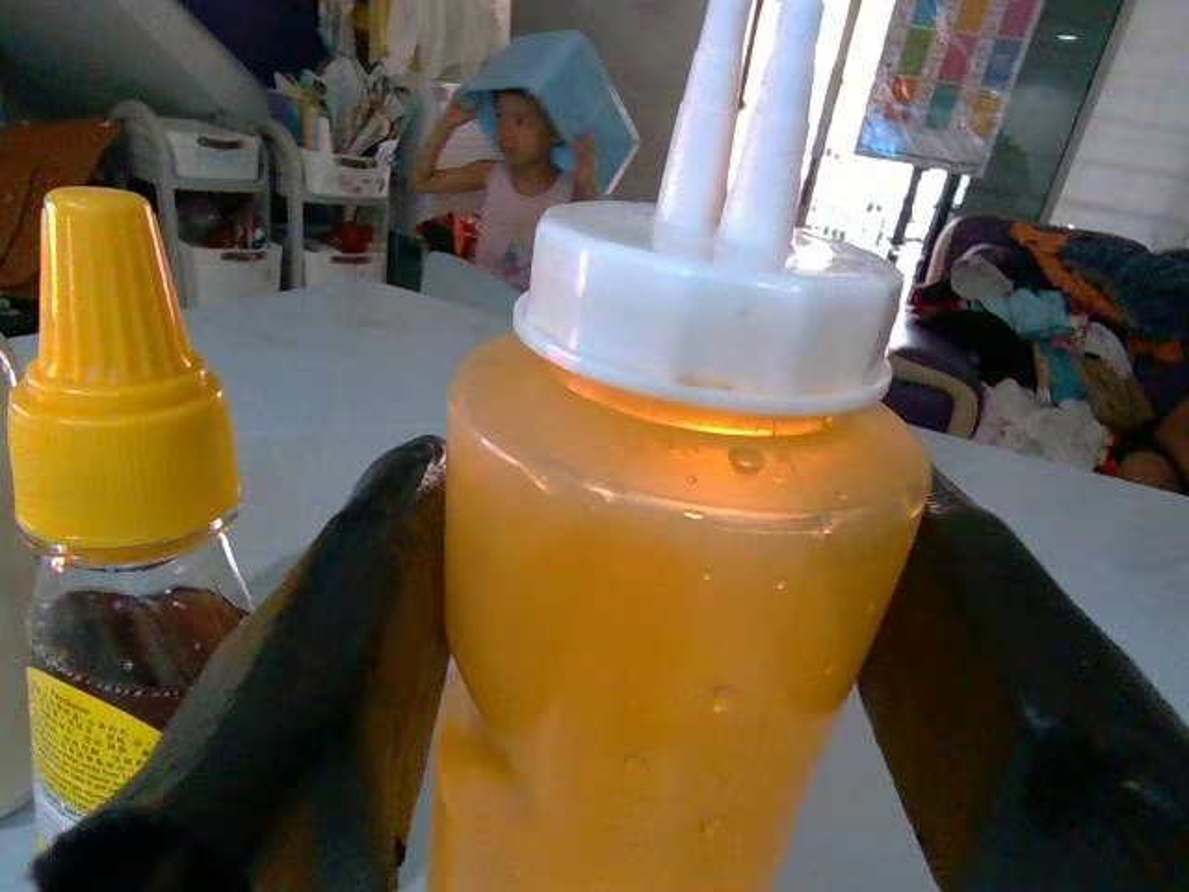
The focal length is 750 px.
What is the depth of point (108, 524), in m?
0.120
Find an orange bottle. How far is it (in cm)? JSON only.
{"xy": [679, 614], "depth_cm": 6.4}
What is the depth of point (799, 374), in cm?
6.1
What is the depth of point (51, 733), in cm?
13.1
